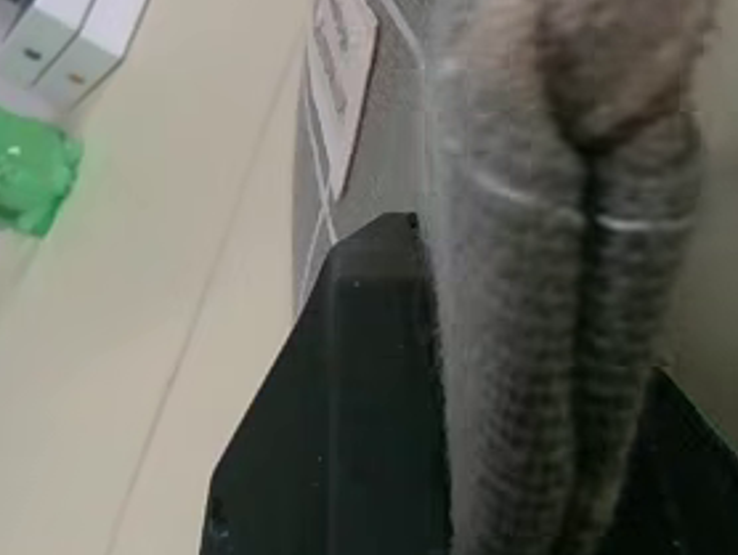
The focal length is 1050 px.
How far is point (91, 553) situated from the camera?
30.3 centimetres

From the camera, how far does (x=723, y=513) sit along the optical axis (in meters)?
0.07

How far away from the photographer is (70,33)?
0.53 m

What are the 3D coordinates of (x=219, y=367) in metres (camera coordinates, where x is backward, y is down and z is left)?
(-0.284, 0.024, 0.041)

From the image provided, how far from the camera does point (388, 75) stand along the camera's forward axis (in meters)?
0.12

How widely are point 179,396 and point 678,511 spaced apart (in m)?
0.24

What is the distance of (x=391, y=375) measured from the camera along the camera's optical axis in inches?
2.72

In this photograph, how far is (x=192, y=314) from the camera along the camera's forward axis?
312mm

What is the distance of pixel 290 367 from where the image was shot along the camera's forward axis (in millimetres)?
74

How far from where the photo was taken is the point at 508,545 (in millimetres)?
59

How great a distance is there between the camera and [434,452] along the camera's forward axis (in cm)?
6.6

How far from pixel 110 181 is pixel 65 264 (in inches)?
1.66

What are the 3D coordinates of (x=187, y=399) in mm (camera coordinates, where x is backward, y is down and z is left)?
(-292, 33, 50)

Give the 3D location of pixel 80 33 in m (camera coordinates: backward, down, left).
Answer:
(-0.525, -0.126, 0.149)

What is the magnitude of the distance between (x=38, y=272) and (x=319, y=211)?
0.38 metres
